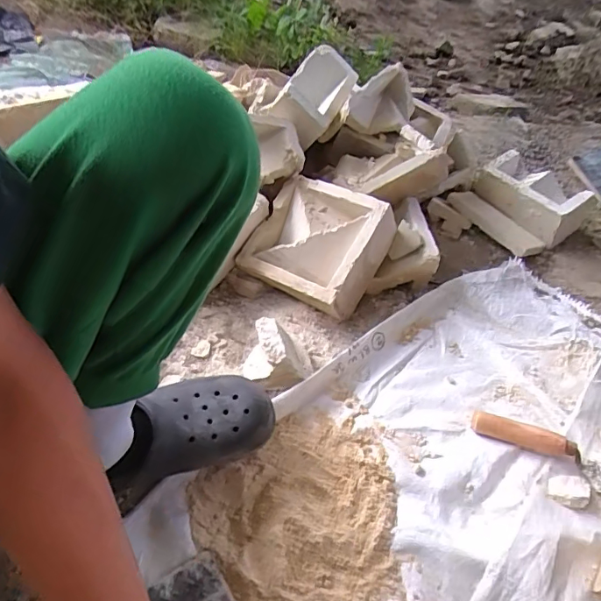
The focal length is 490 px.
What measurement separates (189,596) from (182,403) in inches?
8.26

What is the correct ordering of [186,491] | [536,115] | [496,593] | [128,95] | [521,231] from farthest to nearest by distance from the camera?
[536,115] → [521,231] → [186,491] → [496,593] → [128,95]

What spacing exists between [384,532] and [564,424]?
33.0 centimetres

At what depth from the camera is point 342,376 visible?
74.5 centimetres

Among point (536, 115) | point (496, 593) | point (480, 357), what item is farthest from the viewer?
point (536, 115)

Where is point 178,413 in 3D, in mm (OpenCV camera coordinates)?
(-147, 136, 594)

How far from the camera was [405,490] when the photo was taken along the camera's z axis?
640 millimetres

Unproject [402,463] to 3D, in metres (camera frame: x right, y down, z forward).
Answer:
(0.136, 0.217, 0.660)

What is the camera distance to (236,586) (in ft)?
1.82

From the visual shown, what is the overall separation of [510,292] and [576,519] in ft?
1.29

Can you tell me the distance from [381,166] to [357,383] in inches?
16.20

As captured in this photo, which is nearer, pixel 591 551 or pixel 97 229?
pixel 97 229

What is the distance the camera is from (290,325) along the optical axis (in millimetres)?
794

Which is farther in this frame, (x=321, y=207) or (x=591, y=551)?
(x=321, y=207)

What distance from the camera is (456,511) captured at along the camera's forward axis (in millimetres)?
631

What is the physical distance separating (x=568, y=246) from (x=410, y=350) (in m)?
0.46

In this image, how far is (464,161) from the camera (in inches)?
42.22

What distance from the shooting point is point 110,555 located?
30.2cm

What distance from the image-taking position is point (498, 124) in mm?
1369

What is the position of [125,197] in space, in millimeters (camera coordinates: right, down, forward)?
(-106, -62, 299)

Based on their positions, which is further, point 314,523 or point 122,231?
point 314,523

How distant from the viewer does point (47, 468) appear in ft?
0.95

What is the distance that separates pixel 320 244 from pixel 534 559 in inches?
20.57
